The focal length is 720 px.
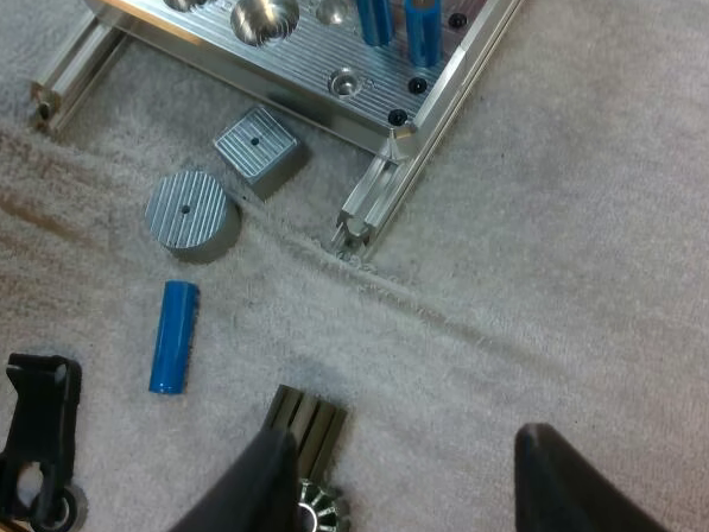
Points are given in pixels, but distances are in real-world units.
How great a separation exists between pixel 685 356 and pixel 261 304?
0.237 m

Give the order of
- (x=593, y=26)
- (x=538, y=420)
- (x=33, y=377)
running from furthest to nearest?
(x=593, y=26) > (x=33, y=377) > (x=538, y=420)

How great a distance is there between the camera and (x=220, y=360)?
0.420 meters

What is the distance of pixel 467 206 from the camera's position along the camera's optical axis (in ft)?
1.412

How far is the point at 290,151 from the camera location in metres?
0.427

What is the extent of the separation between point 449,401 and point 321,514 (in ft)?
0.309

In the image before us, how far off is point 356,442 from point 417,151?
0.168 m

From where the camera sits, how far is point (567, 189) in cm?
42.6

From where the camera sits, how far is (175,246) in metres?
0.417

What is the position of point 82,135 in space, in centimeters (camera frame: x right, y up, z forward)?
(-17.6, 8.4, 47.6)

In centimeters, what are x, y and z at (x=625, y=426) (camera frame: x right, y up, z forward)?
(14.3, -8.5, 38.1)

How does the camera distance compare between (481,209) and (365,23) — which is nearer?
(365,23)

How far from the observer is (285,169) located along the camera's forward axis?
0.437 meters

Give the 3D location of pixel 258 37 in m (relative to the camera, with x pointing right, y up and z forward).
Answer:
(-0.055, 0.131, 0.420)

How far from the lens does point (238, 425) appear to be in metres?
0.407

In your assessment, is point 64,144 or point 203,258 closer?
point 203,258

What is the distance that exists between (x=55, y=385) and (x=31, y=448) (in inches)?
1.41

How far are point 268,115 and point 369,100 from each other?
0.232 ft

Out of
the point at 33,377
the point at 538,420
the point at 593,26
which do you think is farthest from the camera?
the point at 593,26

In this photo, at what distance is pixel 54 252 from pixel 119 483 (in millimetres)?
149

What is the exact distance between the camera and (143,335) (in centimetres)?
43.1

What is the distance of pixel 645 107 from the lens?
1.430ft
